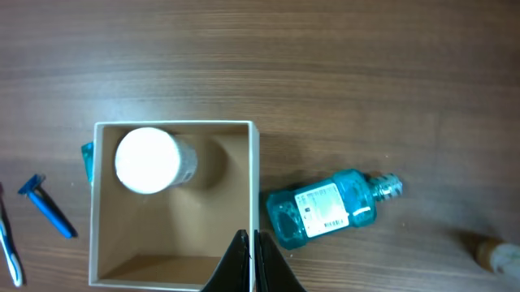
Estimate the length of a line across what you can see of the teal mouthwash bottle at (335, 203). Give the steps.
Actual size ≈ 17.6 cm
Edges: (272, 223), (402, 183)
Size in pixels = √((402 - 272)² + (223 - 183)²) = 136 px
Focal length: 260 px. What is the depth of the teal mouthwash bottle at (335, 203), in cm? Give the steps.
Distance = focal length × actual size / size in pixels = 260 × 17.6 / 136 = 33.6 cm
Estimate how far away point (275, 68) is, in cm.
39.8
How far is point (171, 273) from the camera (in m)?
0.326
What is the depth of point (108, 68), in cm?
42.2
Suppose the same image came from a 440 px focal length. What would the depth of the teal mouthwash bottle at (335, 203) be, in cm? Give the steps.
Distance = focal length × actual size / size in pixels = 440 × 17.6 / 136 = 56.9 cm
